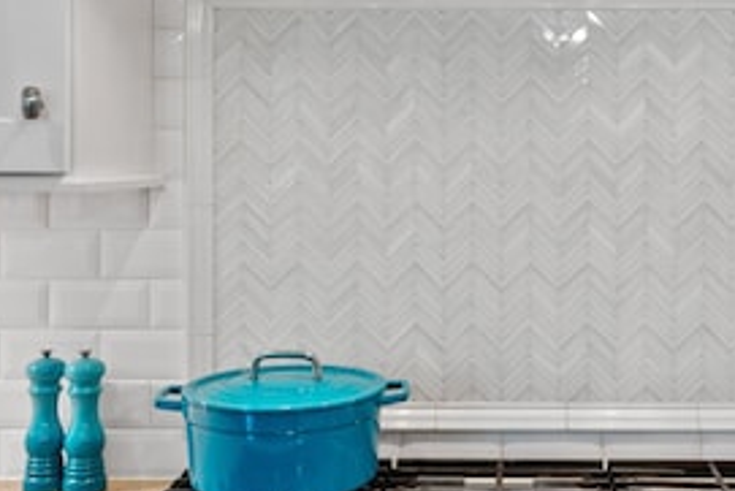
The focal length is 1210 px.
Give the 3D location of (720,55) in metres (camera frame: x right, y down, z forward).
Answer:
(0.59, -0.32, 1.96)

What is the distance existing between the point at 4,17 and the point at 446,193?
29.5 inches

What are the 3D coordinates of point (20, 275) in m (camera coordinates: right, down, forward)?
(-0.57, 0.05, 2.09)

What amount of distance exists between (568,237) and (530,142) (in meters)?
0.17

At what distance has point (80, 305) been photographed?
6.86ft

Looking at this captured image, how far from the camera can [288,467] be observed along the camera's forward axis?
174 cm

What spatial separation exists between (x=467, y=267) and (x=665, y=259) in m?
0.33

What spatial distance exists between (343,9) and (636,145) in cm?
54

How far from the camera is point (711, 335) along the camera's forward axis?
6.56 ft

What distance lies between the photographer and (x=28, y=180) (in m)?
1.70

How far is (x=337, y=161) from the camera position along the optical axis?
2.04 m

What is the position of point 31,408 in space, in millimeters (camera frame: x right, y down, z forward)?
(-559, 270, 2111)

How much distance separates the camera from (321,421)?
174 centimetres

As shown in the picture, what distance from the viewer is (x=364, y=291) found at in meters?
2.05

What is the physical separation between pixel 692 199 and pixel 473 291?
0.40 metres

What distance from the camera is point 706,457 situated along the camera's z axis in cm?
202

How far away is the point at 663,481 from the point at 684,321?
0.28 meters

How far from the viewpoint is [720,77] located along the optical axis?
1.97 metres
